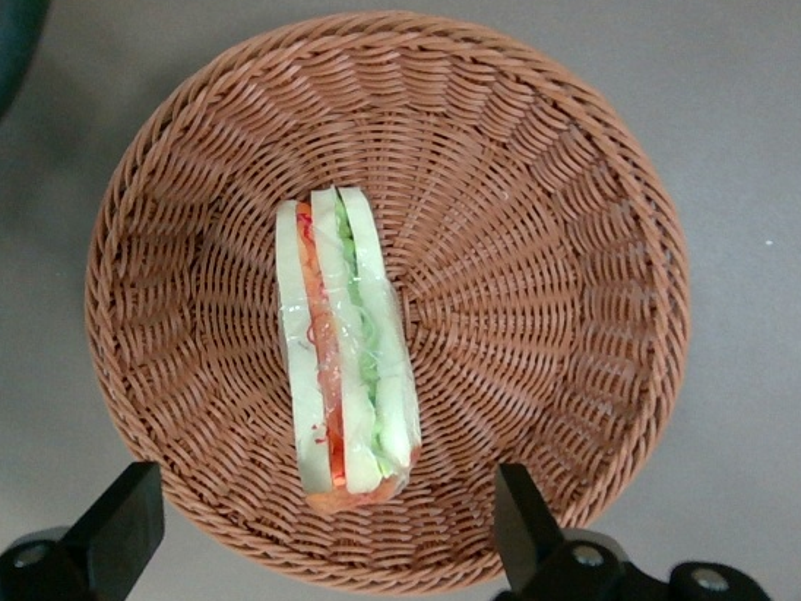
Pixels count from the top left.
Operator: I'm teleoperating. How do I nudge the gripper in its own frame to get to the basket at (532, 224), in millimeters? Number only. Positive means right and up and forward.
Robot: 96, 63, 146
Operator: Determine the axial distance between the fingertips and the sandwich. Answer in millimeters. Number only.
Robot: 74
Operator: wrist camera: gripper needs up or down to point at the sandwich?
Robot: up
